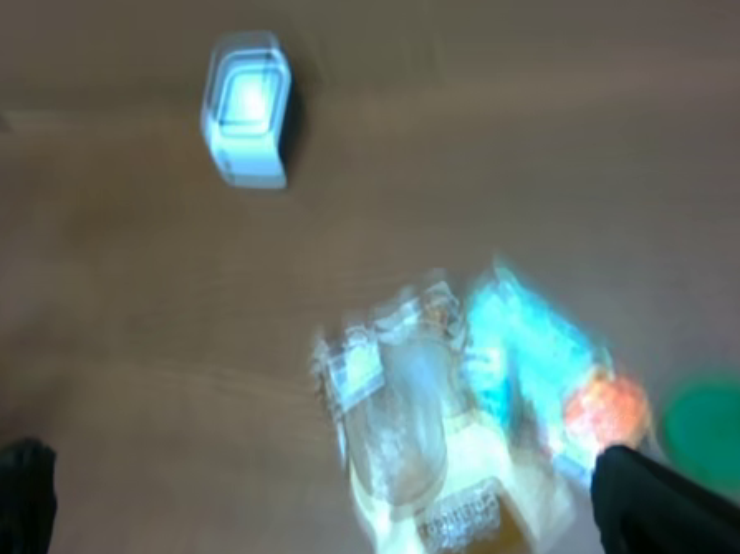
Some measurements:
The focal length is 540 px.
Taking depth into account, what's the distance between the point at 734,349 and the point at 686,169? Give it in cm. Answer: 17.1
How much distance separates the camera from the point at 191,425? Give it in cm. Answer: 50.5
How far does the camera sit from the point at 563,214? Give it in cm. Answer: 50.8
Depth estimate for the point at 649,344, please. Give it in cm. Answer: 43.5
Is the point at 714,300 or the point at 351,247 the nearer one? Answer: point at 714,300
distance camera the point at 734,349
Give it in cm. Answer: 41.9
The point at 686,169 closer than 22cm to the lens? Return a boolean. Answer: False
